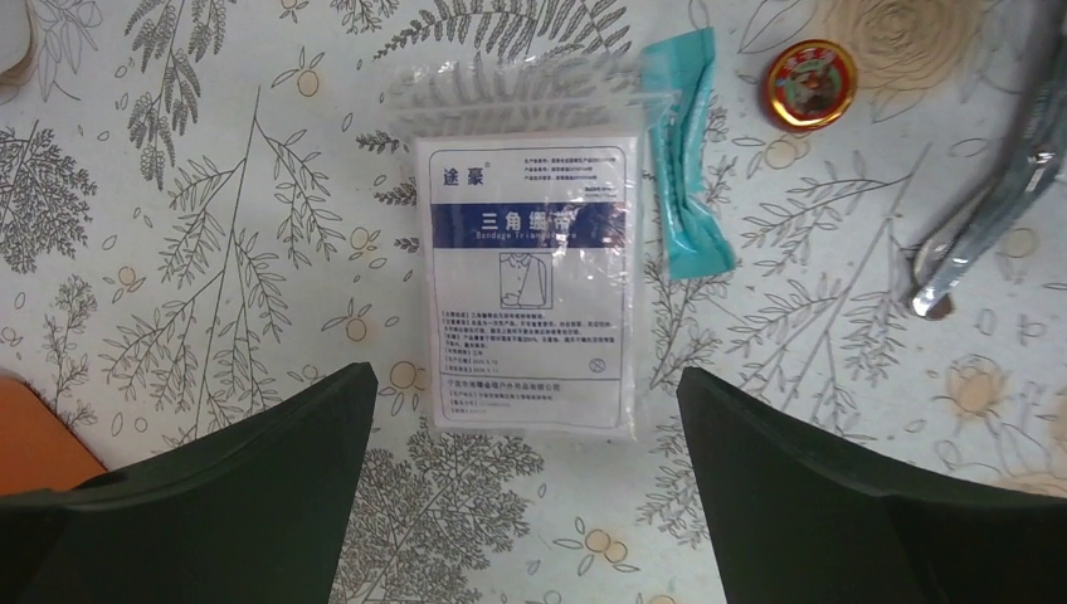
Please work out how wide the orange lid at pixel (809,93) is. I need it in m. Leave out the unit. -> 0.026
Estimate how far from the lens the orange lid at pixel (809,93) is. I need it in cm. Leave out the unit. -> 15.9
